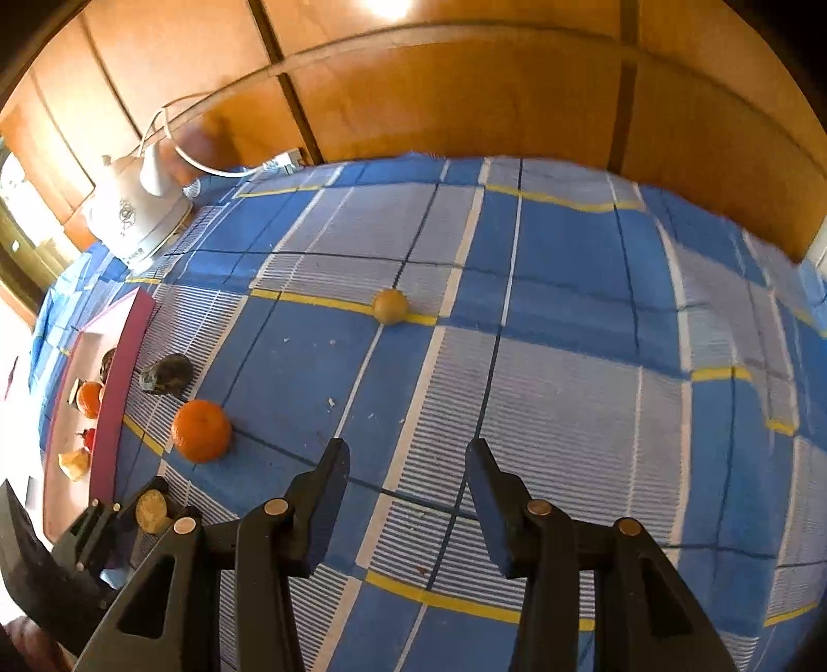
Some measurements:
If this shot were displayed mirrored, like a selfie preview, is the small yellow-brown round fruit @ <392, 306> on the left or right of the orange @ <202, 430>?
left
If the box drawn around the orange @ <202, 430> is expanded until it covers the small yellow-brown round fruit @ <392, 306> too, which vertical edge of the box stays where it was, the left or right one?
left
